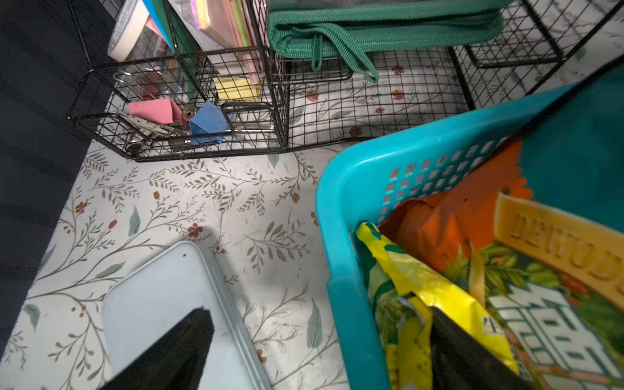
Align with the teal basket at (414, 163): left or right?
Right
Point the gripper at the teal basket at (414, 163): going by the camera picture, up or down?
Up
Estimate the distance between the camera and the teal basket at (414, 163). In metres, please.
Approx. 0.135 m
